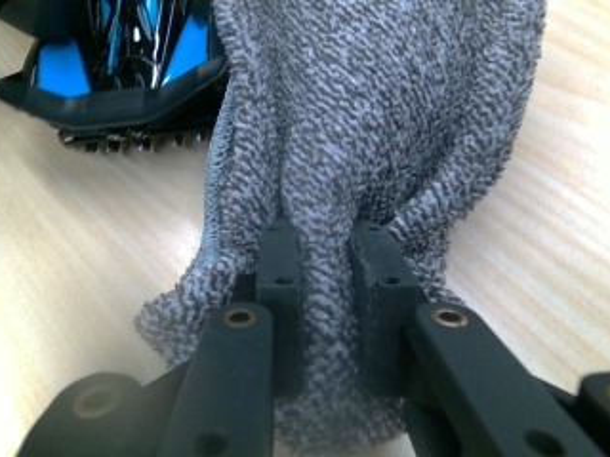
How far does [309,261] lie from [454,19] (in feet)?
0.215

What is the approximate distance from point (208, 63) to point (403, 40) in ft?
0.160

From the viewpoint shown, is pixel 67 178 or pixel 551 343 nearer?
pixel 551 343

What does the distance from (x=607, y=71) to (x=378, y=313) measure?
5.90 inches

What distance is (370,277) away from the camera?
2.88 inches

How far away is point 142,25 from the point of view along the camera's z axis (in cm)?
12.6

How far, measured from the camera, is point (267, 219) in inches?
3.50

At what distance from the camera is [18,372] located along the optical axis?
11.1cm

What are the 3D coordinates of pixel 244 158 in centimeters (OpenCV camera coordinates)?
(-1.3, -1.5, 8.8)

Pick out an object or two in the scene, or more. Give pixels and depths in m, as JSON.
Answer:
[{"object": "cloth", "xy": [368, 124], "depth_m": 0.087}]

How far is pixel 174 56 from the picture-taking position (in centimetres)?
12.3

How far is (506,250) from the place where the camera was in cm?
12.7

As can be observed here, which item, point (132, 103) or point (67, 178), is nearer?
point (132, 103)

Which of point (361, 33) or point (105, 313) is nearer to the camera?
point (361, 33)

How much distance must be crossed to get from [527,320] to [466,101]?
6.5 centimetres

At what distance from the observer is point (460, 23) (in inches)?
3.81

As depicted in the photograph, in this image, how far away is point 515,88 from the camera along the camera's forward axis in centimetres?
9.4

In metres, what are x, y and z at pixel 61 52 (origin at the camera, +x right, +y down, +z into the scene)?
(-0.075, -0.055, 0.124)
